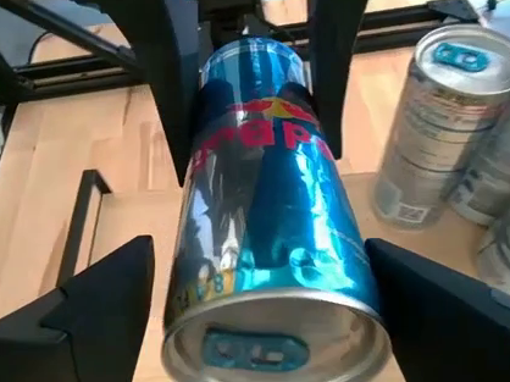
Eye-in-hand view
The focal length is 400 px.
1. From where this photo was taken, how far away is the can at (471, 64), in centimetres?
Roughly 18.9cm from the viewpoint.
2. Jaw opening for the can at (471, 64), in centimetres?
4.6cm
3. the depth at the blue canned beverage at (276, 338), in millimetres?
Around 86mm.
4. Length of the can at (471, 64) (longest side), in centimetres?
Around 13.7cm, longest side.
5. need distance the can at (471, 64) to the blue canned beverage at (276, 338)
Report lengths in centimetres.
approx 17.4cm
